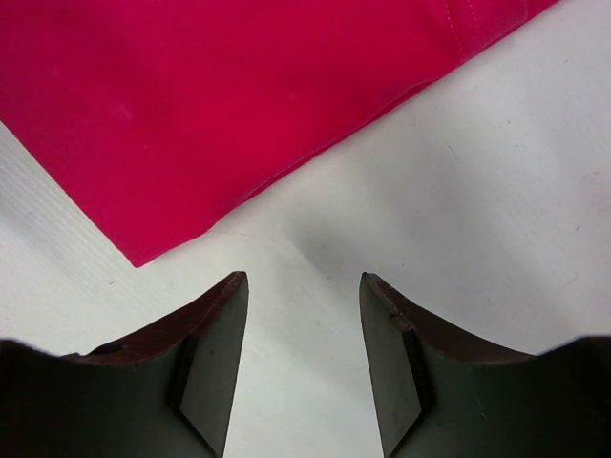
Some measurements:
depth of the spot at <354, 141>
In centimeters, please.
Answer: I'd say 16.2 centimeters.
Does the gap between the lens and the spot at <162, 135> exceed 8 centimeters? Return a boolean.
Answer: True
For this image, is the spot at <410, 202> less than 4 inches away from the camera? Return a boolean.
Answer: False
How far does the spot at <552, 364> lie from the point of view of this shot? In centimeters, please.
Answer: It's 3.7 centimeters away.
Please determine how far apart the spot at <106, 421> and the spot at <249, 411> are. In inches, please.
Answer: roughly 8.0 inches
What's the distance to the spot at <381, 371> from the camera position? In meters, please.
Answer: Roughly 0.106 meters.
